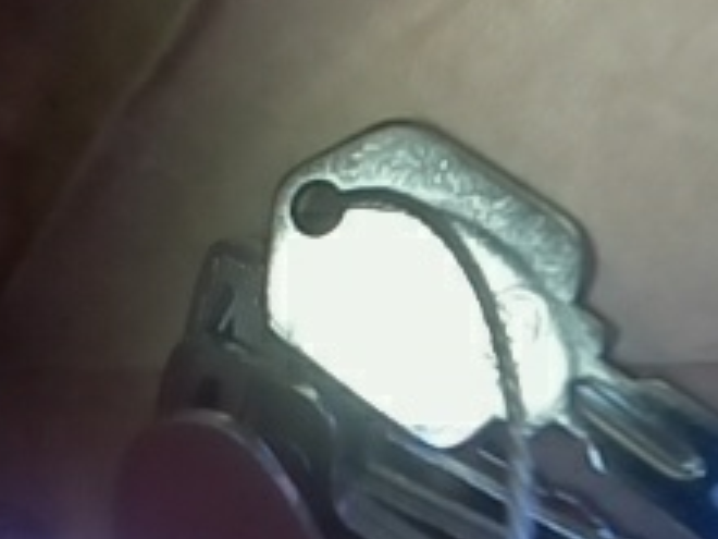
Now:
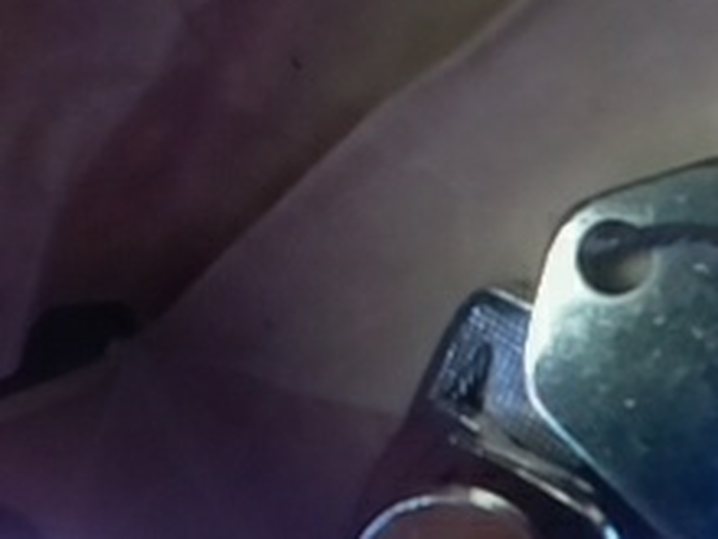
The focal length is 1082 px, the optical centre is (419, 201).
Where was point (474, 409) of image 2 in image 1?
[224, 340]
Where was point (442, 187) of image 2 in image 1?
[166, 177]
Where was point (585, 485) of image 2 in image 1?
[311, 373]
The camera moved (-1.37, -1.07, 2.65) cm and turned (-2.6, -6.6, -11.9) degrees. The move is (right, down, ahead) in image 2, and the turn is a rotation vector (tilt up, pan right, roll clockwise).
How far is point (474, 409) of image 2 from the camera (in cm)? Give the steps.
Match in image 1: (224, 340)
Lens distortion: small
With the camera's turn undone = (224, 340) rotated by (2.6, 6.6, 11.9) degrees = (331, 259)
Parallax in y = 259 - 409 = -150 px
Pixels from centre = 259 - 201 = 58 px
Depth = (focal length × move down - pixels from centre × move ahead) / parallax = (1082 × (-1.07) - 58 × 2.65) / (-150) = (-1157.74 - 153.7) / (-150) = -1311.44 / (-150) = 8.7 cm
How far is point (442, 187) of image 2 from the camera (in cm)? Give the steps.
Match in image 1: (166, 177)
Lens distortion: small
With the camera's turn undone = (166, 177) rotated by (2.6, 6.6, 11.9) degrees = (308, 91)
Parallax in x = 308 - 442 = -134 px
Pixels from centre = 308 - 419 = -111 px
Depth = (focal length × move right - pixels from centre × move ahead) / parallax = (1082 × (-1.37) - (-111) × 2.65) / (-134) = (-1482.34 - (-294.15)) / (-134) = -1188.19 / (-134) = 8.9 cm
